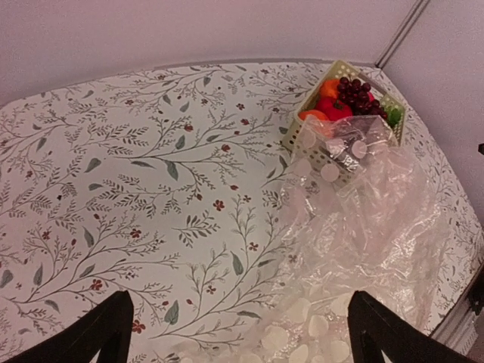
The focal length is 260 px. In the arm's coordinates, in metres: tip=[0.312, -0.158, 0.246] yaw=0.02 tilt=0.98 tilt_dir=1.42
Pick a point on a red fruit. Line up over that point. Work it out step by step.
Red fruit: pixel (330, 106)
Spot straight below the gripper: (194, 309)
Offset right in the picture: about 0.220 m
Offset up in the picture: about 0.347 m
Picture right, in the arm's axes = (cos(yaw), sin(yaw)) = (cos(0.02), sin(0.02)) = (1.000, 0.020)
Picture up, in the arm's axes = (-sin(yaw), cos(yaw)) = (-0.020, 1.000)
Move = offset right * picture right + offset up * picture up = 0.220 * (1.000, 0.020) + 0.347 * (-0.020, 1.000) = (0.213, 0.351) m
New position = tip + move = (0.312, -0.158) + (0.213, 0.351) = (0.525, 0.193) m
Length of the move = sqrt(0.213^2 + 0.351^2) = 0.411 m
Lined up already (within 0.02 m)? 0.411 >= 0.02, so no
